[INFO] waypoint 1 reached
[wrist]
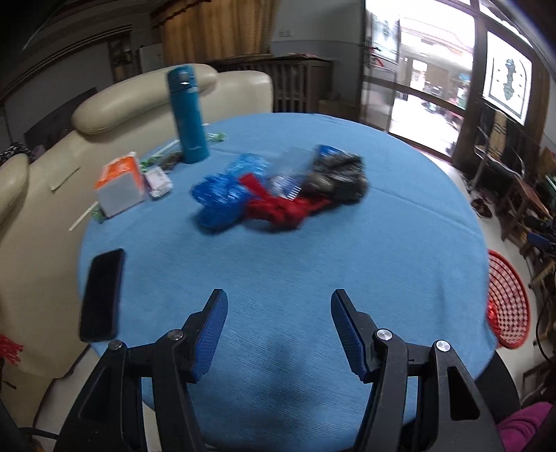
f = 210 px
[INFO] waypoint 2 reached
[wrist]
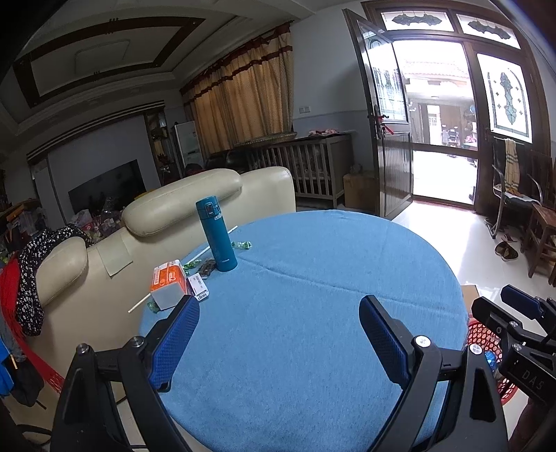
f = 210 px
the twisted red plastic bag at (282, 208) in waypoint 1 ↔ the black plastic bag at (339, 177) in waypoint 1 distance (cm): 9.2
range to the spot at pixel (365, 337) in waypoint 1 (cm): 7.5
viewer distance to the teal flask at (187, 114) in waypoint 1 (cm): 36.4
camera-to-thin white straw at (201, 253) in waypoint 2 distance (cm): 73.1
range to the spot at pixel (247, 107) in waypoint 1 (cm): 80.4
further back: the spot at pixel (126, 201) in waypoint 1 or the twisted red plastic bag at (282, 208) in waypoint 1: spot at pixel (126, 201) in waypoint 1
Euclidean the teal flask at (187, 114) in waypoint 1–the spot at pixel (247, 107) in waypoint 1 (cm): 54.6
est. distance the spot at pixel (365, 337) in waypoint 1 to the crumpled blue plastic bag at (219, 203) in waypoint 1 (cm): 22.8
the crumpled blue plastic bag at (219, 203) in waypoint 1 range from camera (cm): 25.8
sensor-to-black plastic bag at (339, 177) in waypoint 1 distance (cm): 27.5
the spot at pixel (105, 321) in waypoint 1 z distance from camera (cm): 18.4
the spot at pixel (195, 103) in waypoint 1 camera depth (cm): 35.7
